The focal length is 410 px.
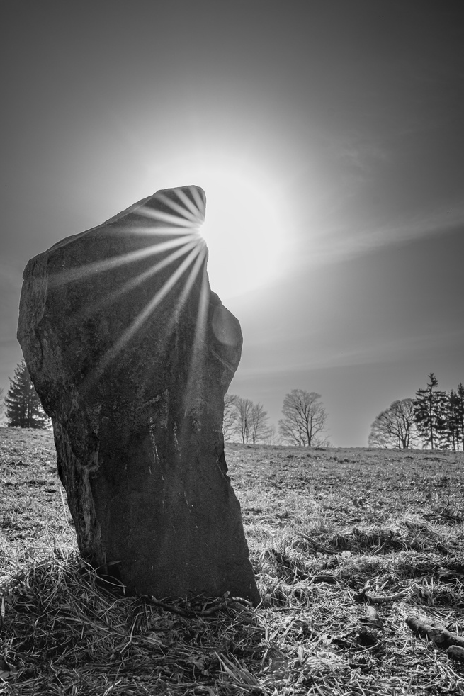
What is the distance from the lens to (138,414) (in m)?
3.80

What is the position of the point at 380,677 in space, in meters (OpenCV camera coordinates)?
(1.02, 2.26, 2.84)

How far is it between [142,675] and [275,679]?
906mm

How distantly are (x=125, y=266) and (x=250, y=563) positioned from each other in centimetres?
311

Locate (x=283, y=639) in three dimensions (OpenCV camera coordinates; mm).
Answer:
(413, 2335, 3322)

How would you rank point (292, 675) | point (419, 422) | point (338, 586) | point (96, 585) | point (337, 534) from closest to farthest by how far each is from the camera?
1. point (292, 675)
2. point (96, 585)
3. point (338, 586)
4. point (337, 534)
5. point (419, 422)

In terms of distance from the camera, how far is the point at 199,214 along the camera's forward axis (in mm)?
4731

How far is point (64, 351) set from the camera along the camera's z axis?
3678 millimetres

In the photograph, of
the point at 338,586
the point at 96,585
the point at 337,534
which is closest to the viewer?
the point at 96,585

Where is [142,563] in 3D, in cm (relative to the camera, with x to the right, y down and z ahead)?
(-79, 188, 363)

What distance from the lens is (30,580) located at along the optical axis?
3.50 m

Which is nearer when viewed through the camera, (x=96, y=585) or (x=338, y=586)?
(x=96, y=585)

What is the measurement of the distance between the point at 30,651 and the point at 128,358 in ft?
7.49

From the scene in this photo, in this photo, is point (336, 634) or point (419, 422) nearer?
point (336, 634)

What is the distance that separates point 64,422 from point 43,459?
11.2 m

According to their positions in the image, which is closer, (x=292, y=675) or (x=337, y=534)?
(x=292, y=675)

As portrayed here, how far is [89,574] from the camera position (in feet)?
11.7

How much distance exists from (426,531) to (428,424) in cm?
6350

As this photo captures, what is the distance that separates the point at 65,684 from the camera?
262cm

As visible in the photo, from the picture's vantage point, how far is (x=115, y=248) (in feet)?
13.1

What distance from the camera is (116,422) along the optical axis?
3.73 metres

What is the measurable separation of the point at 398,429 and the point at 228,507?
69.2 meters

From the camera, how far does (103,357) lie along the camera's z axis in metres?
3.75
